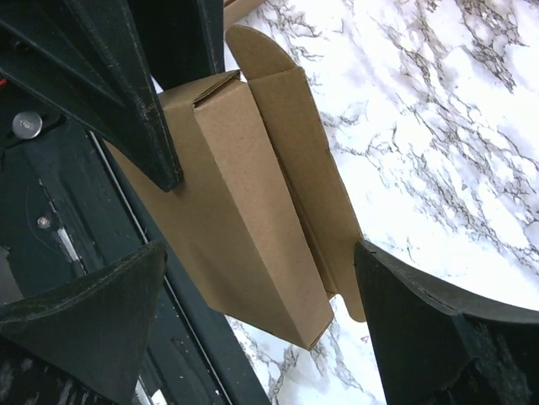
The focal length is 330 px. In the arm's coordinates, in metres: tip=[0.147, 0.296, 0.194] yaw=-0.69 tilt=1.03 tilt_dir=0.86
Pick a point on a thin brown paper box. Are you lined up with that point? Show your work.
Thin brown paper box: pixel (229, 223)
Where the gripper would land, going straight down: (258, 248)
Error right in the image ≈ -0.011 m
Error up in the image ≈ 0.010 m
Image right, in the arm's axes = (cos(yaw), sin(yaw)) = (cos(-0.69), sin(-0.69)) = (0.771, -0.637)
Image up, in the arm's axes = (-sin(yaw), cos(yaw)) = (0.637, 0.771)
Move = error right × image right + error up × image up = -0.011 × (0.771, -0.637) + 0.010 × (0.637, 0.771) = (-0.002, 0.015) m
Target = tip + move = (0.147, 0.296) + (-0.002, 0.015) = (0.145, 0.311) m
Distance to move = √((-0.002)² + 0.015²) = 0.015 m
Lined up (within 0.02 m)? 0.015 < 0.02, so yes
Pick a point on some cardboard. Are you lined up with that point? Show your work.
Cardboard: pixel (278, 82)
Where the gripper would land, going straight down: (258, 248)
Error right in the image ≈ 0.008 m
Error up in the image ≈ 0.055 m
Image right, in the arm's axes = (cos(yaw), sin(yaw)) = (cos(-0.69), sin(-0.69)) = (0.771, -0.637)
Image up, in the arm's axes = (-sin(yaw), cos(yaw)) = (0.637, 0.771)
Move = error right × image right + error up × image up = 0.008 × (0.771, -0.637) + 0.055 × (0.637, 0.771) = (0.041, 0.037) m
Target = tip + move = (0.147, 0.296) + (0.041, 0.037) = (0.188, 0.333) m
Distance to move = √(0.041² + 0.037²) = 0.055 m
Lined up (within 0.02 m)? 0.055 ≥ 0.02, so no
